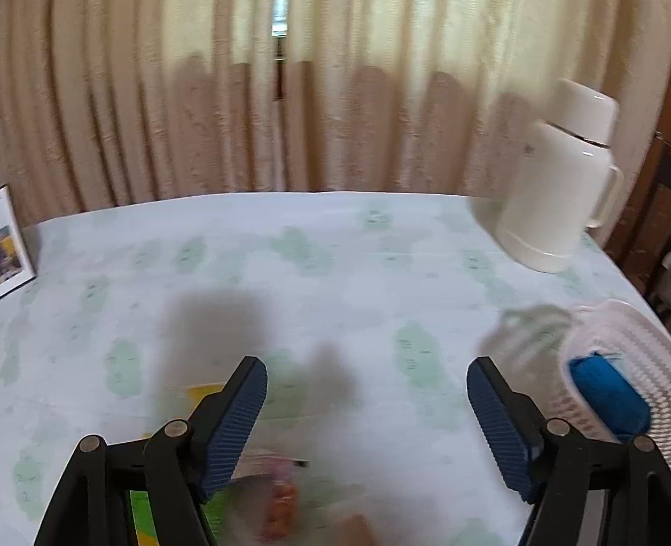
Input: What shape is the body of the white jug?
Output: It is roughly cylindrical.
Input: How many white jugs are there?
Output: One white jug.
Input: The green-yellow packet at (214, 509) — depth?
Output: Maybe 15.6 centimetres.
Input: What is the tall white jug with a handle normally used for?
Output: It is normally used for holding and pouring drinks.
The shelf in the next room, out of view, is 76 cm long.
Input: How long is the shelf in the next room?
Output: The shelf in the next room is 76 cm long.
